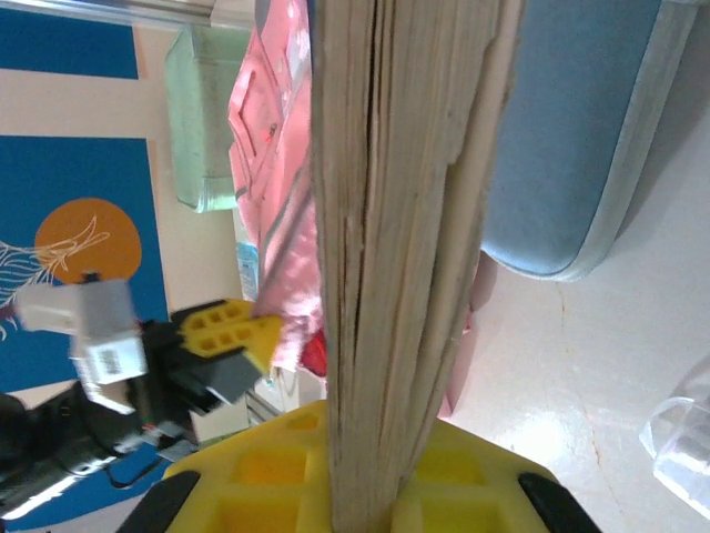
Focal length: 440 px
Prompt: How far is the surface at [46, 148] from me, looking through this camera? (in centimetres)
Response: approx. 72.2 centimetres

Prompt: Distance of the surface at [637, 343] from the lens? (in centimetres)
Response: approx. 20.2 centimetres

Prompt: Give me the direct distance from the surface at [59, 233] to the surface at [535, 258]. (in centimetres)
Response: approx. 78.3 centimetres

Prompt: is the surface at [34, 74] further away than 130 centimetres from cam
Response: no

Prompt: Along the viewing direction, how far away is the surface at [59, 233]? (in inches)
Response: approx. 28.6 inches

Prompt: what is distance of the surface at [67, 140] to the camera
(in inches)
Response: approx. 29.0 inches

